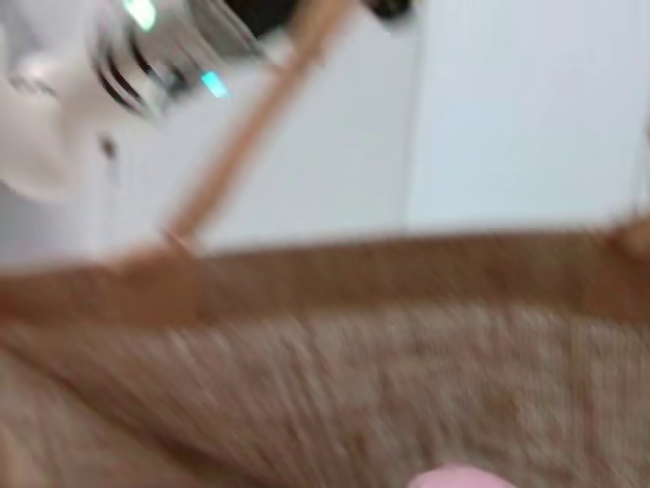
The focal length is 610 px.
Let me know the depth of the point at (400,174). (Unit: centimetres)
80.2
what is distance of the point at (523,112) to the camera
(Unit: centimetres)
68.0
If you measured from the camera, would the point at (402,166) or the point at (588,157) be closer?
point at (588,157)
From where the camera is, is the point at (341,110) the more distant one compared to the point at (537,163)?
Yes
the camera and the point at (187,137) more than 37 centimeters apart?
Yes
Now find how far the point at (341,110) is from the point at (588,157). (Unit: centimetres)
31.3
